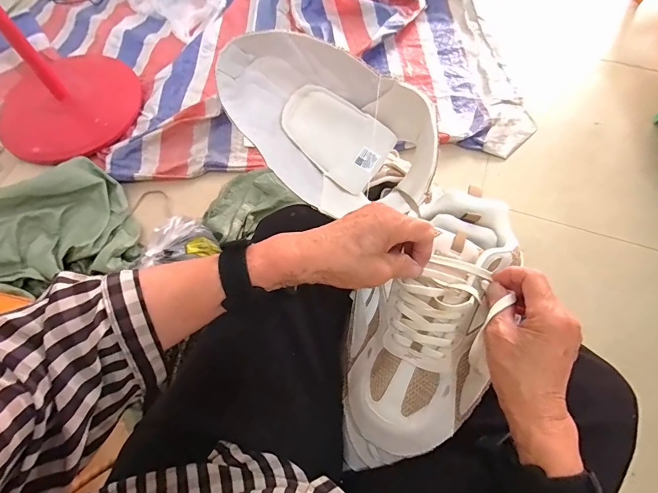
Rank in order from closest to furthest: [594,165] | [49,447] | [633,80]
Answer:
1. [49,447]
2. [594,165]
3. [633,80]

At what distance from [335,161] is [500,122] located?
0.740 meters

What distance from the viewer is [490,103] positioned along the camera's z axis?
104.2 centimetres

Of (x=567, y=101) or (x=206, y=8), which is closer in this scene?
(x=567, y=101)

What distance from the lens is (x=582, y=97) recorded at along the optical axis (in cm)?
105.7

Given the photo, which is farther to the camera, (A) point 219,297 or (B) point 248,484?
(B) point 248,484

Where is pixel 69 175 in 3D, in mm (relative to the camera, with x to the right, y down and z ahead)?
(-658, -181, 932)

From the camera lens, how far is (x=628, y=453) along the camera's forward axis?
363mm

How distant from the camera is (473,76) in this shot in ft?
3.599

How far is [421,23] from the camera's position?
1194 mm

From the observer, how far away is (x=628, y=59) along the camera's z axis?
3.912 feet

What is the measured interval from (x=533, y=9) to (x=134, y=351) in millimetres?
1639

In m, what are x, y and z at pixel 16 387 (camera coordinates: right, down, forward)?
(-0.188, 0.085, 0.222)

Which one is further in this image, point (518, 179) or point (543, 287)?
point (518, 179)

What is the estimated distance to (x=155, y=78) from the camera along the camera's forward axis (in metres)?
1.139

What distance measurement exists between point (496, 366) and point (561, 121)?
3.247ft

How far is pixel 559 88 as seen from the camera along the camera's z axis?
107.7 centimetres

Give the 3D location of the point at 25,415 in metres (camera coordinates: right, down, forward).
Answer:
(-0.183, 0.102, 0.222)

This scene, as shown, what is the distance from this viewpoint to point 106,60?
1.190 metres

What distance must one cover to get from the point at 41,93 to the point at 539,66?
5.155 feet

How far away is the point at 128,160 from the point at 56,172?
166mm

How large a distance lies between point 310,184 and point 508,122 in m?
0.800

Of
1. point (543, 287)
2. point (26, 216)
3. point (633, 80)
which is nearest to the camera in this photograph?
point (543, 287)
